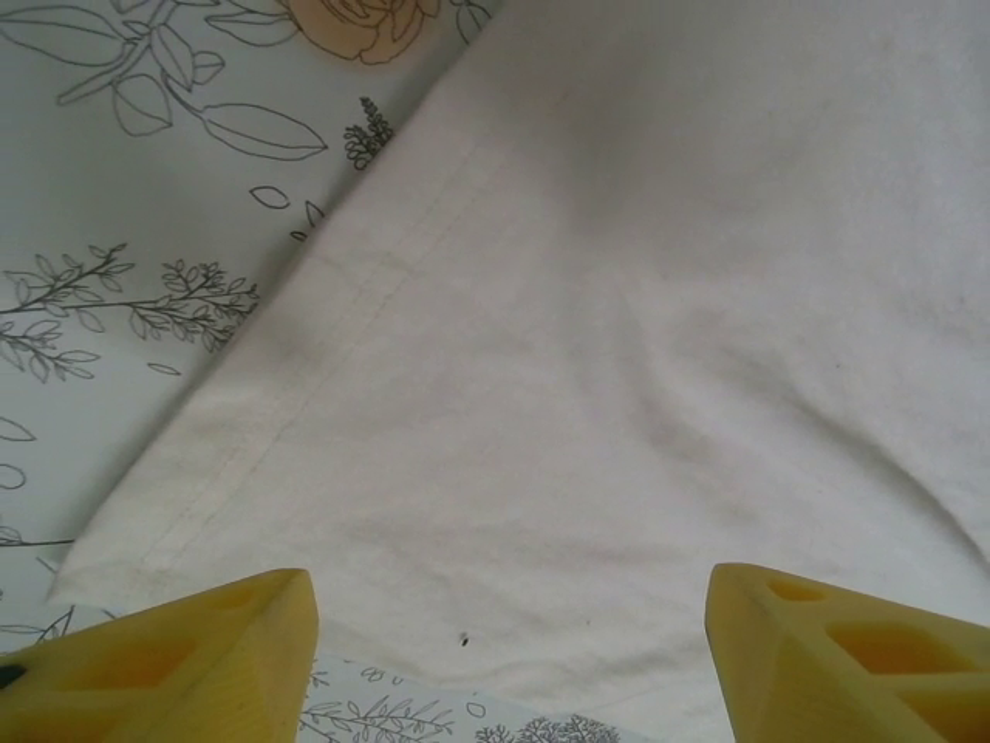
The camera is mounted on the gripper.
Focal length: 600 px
To bring the flowered table cover at (183, 135) to the white cloth at (641, 324), is the motion to the right or to the left in the image?
right

Quick one: down or up in the image to get the gripper clear of the white cloth at (641, 324)?
down

To reach the flowered table cover at (183, 135) in this image, which way should the white cloth at (641, 324) go vertically?
up

